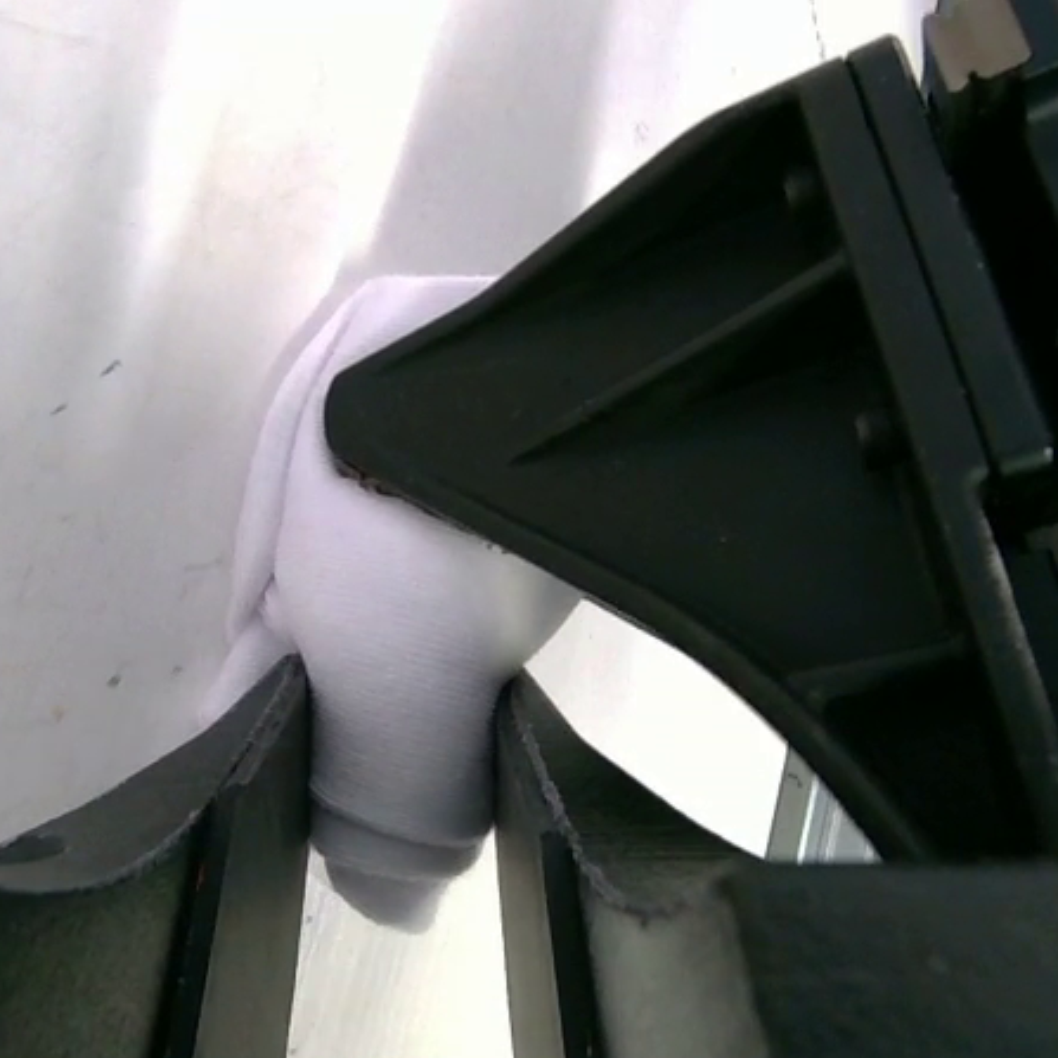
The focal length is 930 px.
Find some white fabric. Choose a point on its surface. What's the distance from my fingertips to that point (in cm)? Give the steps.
Where the fingertips would meet: pixel (407, 679), depth ≈ 14.9 cm
White fabric: pixel (408, 616), depth ≈ 13.5 cm
Ahead = object depth - fingertip depth = 13.5 - 14.9 = -1.4 cm
Right of the fingertips ≈ 0.1 cm
Down from the fingertips ≈ -1.1 cm
Straight-line distance = √(ahead² + right² + down²) = √((-1.4)² + 0.1² + (-1.1)²) = 1.8 cm
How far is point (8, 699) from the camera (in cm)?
13.1
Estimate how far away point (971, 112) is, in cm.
8.5
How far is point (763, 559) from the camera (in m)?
0.10
